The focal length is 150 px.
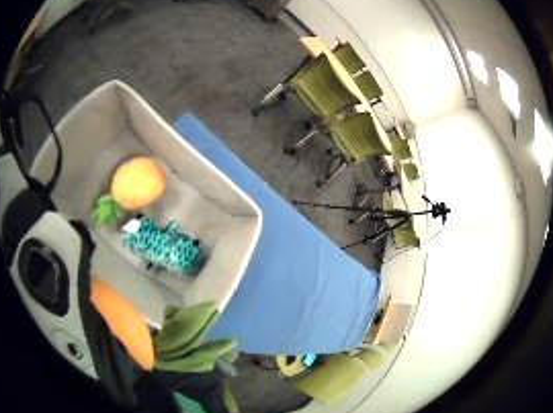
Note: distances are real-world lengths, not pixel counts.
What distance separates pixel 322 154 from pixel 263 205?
1.302 m

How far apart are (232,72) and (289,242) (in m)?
1.499

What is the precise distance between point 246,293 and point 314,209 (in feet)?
3.492

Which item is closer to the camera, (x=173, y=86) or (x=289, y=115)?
(x=173, y=86)

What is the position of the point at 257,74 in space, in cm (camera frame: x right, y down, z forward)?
(-18.2, -129.8, 118.2)

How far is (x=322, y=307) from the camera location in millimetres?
420

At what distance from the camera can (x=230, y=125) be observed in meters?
0.992

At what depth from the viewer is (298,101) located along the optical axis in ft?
4.651

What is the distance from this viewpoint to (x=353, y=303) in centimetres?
48.6

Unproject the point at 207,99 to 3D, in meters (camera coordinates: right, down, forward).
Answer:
(-0.503, -0.782, 0.900)

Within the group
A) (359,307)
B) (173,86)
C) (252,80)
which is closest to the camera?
(359,307)

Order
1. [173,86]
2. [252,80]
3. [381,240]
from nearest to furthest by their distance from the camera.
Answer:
[173,86] → [252,80] → [381,240]

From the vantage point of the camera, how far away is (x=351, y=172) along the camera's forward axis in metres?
1.679

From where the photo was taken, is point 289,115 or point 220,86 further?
point 289,115

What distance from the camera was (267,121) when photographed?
3.833 ft

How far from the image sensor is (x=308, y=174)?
131.5 cm

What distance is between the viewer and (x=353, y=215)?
5.118 ft

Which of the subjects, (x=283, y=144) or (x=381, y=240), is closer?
(x=283, y=144)

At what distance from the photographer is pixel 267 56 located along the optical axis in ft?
4.319

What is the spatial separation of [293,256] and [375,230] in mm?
1829

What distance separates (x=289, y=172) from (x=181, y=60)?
4.448 ft

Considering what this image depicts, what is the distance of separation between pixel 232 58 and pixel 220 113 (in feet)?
2.538

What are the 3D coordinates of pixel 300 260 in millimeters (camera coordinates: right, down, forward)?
(61, 142, 394)
